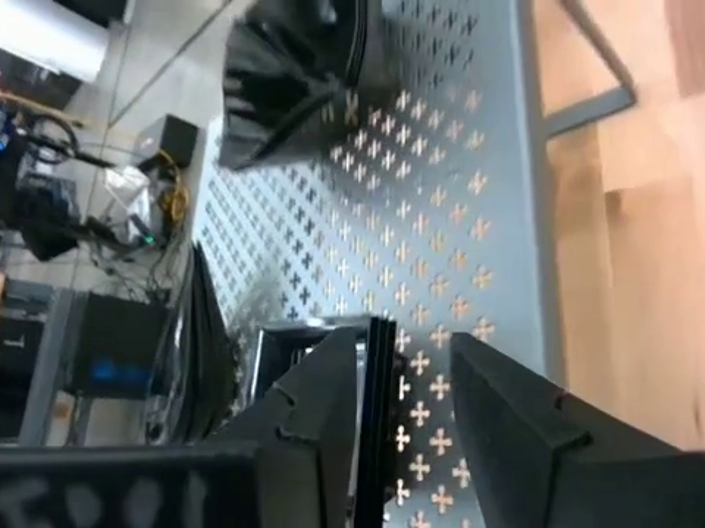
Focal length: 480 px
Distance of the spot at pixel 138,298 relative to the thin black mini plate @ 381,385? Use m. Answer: 3.02 m
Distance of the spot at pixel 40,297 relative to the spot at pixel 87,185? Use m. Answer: 0.99 m
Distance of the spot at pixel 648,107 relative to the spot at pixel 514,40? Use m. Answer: 0.17 m
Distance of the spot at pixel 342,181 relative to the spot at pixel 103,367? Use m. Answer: 2.42 m
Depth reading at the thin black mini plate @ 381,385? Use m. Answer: 0.15 m
